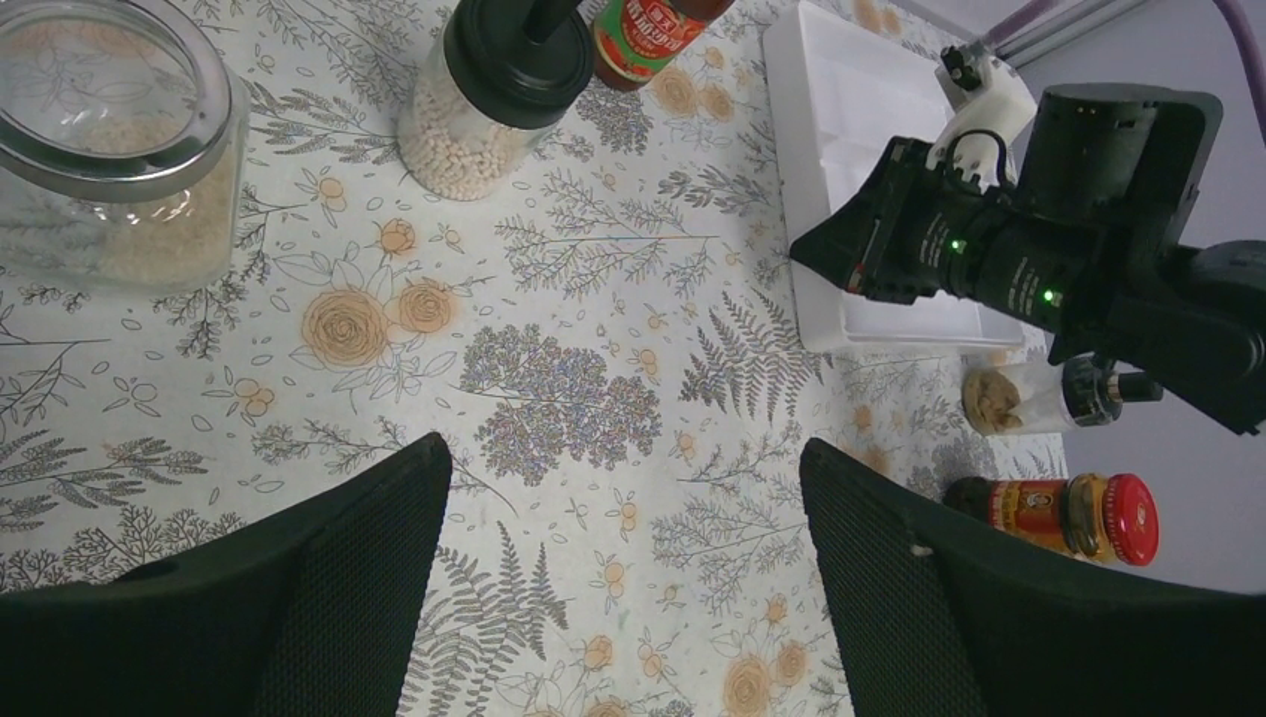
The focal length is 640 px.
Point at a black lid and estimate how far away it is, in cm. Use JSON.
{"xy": [520, 78], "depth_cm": 26.7}
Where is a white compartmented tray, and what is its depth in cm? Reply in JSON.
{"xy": [854, 90], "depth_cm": 58.2}
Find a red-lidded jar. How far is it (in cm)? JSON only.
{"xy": [1087, 516], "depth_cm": 46.4}
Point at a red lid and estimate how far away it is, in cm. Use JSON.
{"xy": [1132, 522], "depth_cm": 45.3}
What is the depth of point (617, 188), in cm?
41.8
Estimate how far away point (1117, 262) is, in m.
0.308
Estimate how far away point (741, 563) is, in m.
0.424
